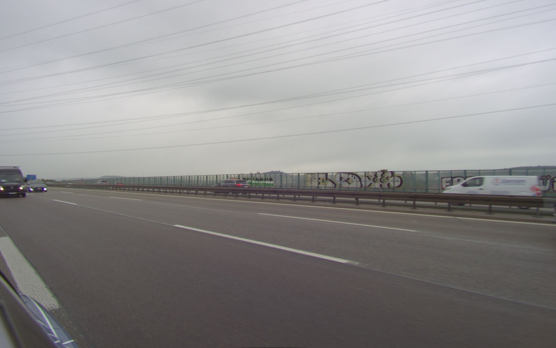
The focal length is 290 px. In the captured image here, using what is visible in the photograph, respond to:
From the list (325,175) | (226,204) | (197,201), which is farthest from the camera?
(325,175)

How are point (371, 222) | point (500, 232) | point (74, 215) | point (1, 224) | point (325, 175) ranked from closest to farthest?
point (500, 232) < point (371, 222) < point (1, 224) < point (74, 215) < point (325, 175)

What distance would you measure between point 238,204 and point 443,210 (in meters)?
10.9

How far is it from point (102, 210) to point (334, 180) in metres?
28.5

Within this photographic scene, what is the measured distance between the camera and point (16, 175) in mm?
28016

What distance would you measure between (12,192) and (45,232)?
24253 millimetres

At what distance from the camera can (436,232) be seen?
315 inches

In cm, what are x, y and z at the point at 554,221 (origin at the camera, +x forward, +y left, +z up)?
(651, -631, -107)

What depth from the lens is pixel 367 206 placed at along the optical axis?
14.3 m

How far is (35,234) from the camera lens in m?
8.46

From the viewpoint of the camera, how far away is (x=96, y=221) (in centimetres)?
1095

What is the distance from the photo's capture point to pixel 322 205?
15660 millimetres

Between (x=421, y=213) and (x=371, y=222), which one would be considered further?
(x=421, y=213)

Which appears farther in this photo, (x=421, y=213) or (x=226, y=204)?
(x=226, y=204)

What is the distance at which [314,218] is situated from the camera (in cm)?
1096

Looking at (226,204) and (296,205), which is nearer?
(296,205)

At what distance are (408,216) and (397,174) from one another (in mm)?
22946

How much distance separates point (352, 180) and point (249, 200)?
2049 cm

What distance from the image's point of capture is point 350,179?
119 ft

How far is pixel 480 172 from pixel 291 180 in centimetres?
2305

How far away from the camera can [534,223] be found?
21.9ft

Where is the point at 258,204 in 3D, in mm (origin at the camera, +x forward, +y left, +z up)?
(17783, 944, -1843)

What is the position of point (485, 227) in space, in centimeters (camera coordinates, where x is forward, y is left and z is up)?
(842, -617, -155)
